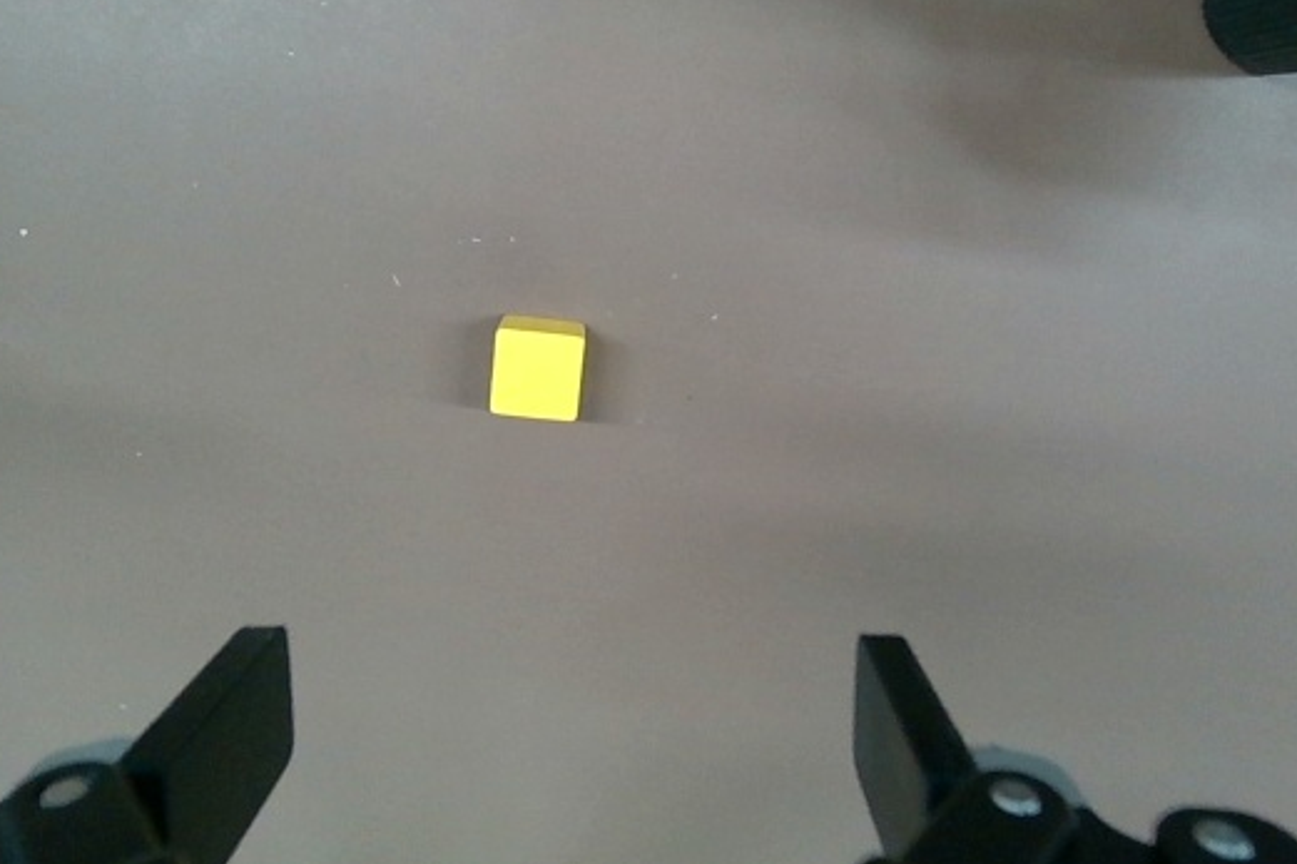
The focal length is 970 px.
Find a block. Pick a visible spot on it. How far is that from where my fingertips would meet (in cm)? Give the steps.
Where the fingertips would meet: pixel (582, 658), depth ≈ 16.4 cm
Block: pixel (538, 372), depth ≈ 52.4 cm
Ahead = object depth − fingertip depth = 52.4 − 16.4 = 36.0 cm
Right of the fingertips ≈ -4.7 cm
Down from the fingertips ≈ -2.5 cm
Total distance = √(ahead² + right² + down²) = √(36.0² + (-4.7)² + (-2.5)²) = 36.4 cm
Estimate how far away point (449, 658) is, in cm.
61.8
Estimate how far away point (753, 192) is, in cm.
57.8
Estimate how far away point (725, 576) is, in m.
0.616
